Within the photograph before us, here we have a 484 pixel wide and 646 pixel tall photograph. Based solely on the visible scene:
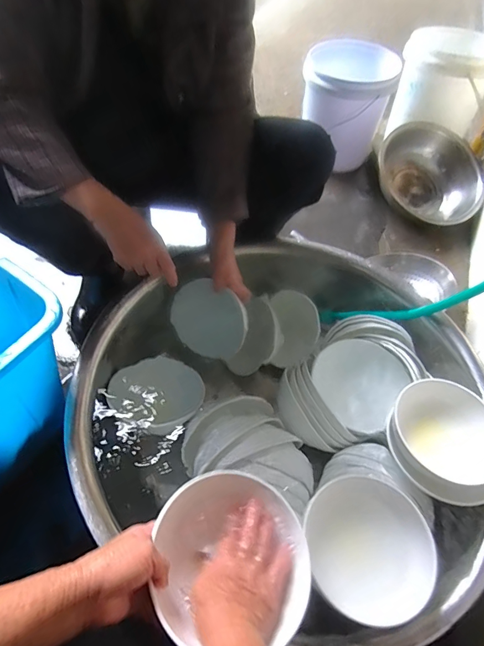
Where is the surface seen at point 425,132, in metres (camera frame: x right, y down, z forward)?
(0.545, -0.565, 1.190)

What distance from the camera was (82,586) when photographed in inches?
14.18

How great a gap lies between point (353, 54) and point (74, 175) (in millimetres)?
1090

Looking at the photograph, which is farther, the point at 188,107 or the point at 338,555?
the point at 188,107

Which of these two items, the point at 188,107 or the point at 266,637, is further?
the point at 188,107

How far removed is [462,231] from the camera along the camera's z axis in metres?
1.20

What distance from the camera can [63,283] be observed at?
1.02 m

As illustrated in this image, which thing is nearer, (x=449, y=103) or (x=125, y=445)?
(x=125, y=445)

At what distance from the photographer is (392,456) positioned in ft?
2.16

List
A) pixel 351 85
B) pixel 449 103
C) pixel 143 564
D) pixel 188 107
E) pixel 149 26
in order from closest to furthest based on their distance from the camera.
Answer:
pixel 143 564
pixel 149 26
pixel 188 107
pixel 351 85
pixel 449 103

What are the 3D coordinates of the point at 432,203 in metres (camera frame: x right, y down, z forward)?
(0.591, -0.372, 1.244)

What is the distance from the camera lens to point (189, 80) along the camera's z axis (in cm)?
65.5

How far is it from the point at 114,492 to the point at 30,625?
26.1cm

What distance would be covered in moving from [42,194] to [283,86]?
1.53m

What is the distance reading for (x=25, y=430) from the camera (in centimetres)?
64.1

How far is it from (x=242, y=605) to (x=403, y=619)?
0.22m

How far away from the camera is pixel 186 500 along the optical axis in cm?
47.4

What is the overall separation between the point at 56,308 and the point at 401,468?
1.930 ft

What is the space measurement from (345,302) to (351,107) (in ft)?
2.02

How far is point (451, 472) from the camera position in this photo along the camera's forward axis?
0.61m

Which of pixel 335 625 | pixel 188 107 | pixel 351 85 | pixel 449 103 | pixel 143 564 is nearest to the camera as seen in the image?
pixel 143 564

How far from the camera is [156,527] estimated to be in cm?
44.6

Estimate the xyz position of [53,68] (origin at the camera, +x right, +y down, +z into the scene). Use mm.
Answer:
(-278, -374, 590)
